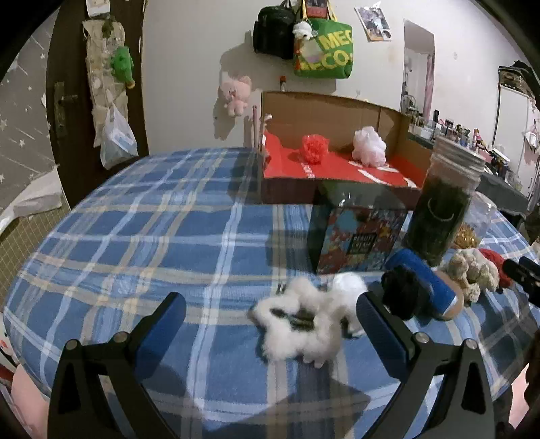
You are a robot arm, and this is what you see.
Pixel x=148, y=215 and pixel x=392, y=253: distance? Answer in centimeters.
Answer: roughly 28.5 cm
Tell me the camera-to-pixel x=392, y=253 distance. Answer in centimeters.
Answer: roughly 18.8 cm
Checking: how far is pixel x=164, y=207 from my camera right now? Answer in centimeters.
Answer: roughly 24.4 cm
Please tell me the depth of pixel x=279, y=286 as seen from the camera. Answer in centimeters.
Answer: roughly 15.3 cm
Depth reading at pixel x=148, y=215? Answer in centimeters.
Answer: roughly 22.8 cm
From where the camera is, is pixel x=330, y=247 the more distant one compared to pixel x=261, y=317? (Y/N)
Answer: Y
